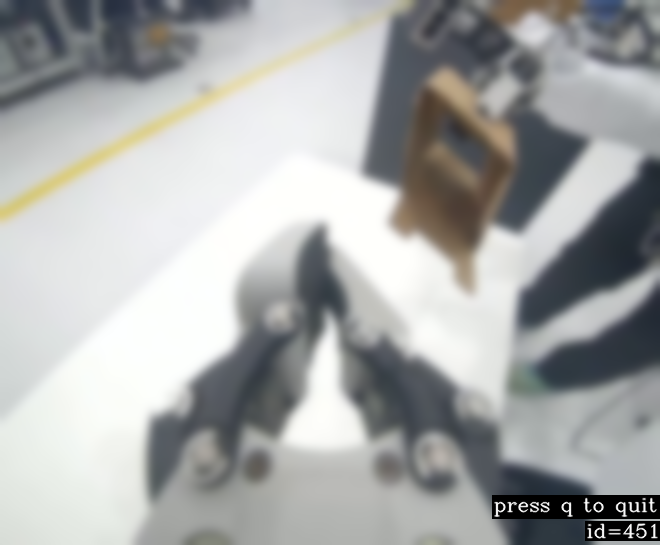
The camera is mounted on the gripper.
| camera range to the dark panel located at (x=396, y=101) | 44.4 inches |
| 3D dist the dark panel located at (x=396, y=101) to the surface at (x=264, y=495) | 51.3 inches |
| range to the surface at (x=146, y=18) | 85.8 inches |
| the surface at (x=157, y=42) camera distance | 93.7 inches |
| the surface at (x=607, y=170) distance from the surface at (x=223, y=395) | 122.2 inches |
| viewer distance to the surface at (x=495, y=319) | 21.4 inches |
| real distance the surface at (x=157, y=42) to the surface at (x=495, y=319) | 128.7 inches |
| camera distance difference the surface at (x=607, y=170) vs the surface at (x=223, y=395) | 83.6 inches |
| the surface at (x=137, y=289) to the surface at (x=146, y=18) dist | 93.8 inches |
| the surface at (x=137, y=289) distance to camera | 49.5 inches |
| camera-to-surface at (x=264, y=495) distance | 2.3 inches |
